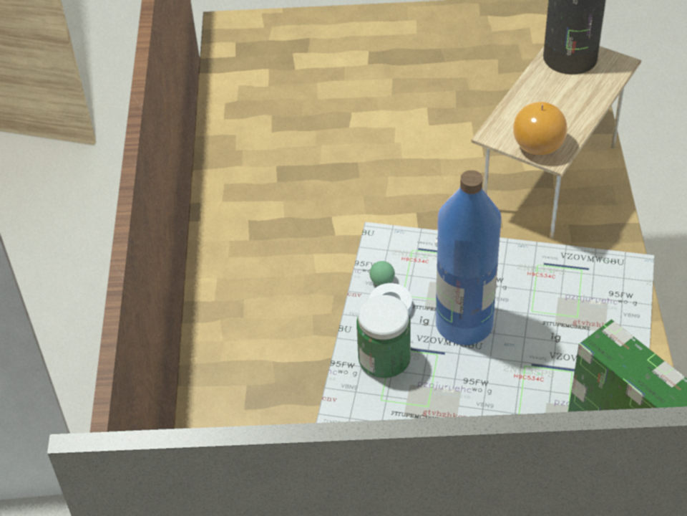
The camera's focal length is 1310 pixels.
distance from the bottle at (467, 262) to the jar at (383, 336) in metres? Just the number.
0.16

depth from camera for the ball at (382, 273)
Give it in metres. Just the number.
2.02

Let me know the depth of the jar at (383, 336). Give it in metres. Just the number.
1.86

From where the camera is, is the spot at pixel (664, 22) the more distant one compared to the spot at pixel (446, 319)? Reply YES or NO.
YES

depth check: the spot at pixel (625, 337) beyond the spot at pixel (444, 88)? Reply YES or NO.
NO

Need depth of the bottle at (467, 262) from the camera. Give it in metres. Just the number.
1.83

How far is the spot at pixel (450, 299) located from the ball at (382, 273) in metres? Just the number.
0.16

